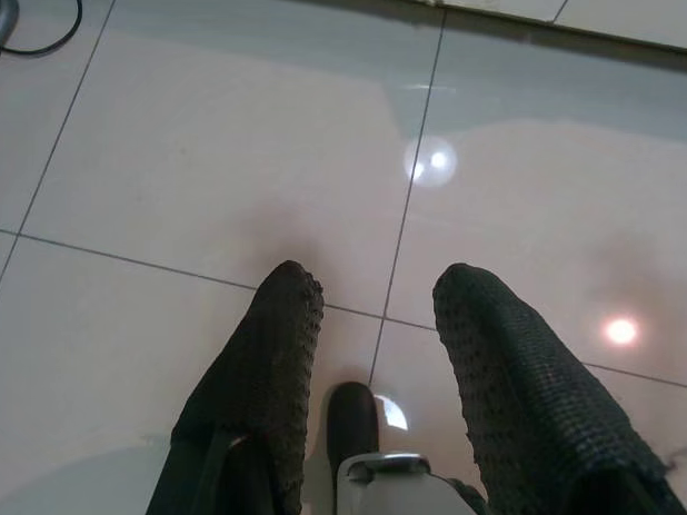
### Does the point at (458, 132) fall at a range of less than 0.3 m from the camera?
No.

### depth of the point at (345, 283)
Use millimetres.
I'd say 690 mm.

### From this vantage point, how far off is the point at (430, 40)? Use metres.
Around 0.801 m.

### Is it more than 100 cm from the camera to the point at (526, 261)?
No.

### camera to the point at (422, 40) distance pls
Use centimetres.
Its depth is about 80.2 cm.

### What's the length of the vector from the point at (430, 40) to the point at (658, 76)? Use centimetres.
Close to 43.5 cm.

